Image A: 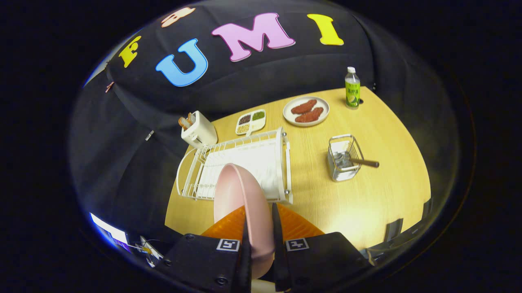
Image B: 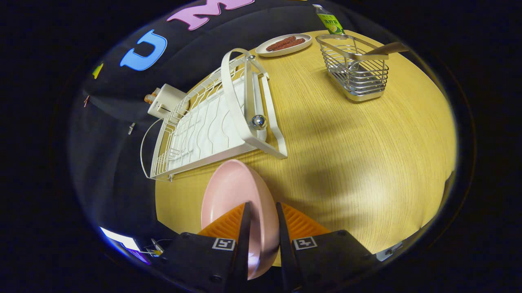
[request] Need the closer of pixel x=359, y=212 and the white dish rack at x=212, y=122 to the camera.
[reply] pixel x=359, y=212
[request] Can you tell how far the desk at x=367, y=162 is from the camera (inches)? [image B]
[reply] 4.7 inches
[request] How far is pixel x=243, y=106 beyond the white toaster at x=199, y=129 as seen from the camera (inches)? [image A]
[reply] 8.5 inches
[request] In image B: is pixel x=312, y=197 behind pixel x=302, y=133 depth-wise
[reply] nope
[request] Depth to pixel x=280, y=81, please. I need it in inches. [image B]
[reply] 9.8 inches
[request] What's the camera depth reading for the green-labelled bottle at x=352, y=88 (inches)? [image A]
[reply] 14.2 inches
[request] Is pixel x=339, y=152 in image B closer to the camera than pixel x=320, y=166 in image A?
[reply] yep
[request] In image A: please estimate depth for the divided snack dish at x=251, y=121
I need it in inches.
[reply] 24.5 inches
